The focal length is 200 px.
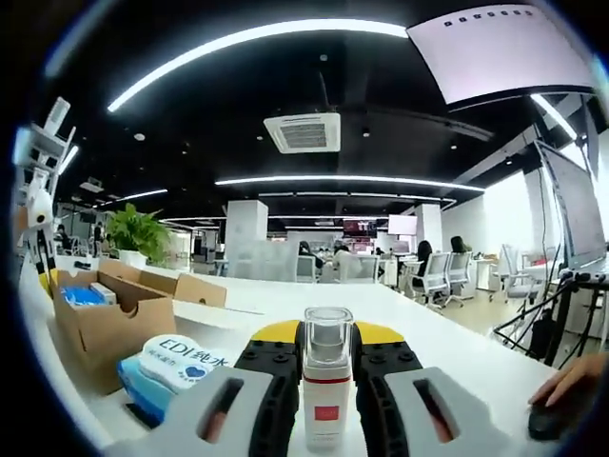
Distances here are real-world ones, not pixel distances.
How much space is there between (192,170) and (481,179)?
22.018ft

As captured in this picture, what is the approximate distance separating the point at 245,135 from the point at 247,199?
288.5 cm

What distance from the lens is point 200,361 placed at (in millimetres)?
114

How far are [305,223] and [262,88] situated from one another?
3381 mm

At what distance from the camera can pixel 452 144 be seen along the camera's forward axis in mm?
2725

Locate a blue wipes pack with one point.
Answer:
[175,367]

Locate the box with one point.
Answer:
[104, 324]

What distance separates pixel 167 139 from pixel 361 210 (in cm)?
467.6

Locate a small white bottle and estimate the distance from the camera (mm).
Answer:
(325, 389), 91 mm

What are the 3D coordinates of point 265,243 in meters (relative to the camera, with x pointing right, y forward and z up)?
(-0.356, 1.242, -0.069)

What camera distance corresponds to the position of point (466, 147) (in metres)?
2.71

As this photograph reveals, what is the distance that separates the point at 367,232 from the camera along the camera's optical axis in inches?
139.30

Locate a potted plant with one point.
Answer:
(138,233)

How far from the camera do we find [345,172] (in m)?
3.98

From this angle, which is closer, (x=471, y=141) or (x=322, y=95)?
(x=322, y=95)

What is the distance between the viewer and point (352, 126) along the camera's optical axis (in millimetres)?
2591

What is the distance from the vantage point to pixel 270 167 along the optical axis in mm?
3663

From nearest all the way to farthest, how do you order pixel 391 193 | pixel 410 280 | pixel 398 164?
pixel 410 280 → pixel 398 164 → pixel 391 193

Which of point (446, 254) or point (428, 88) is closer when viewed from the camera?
point (428, 88)

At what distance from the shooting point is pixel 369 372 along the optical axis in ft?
0.20

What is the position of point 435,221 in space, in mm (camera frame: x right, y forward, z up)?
(3274, 5101, 315)
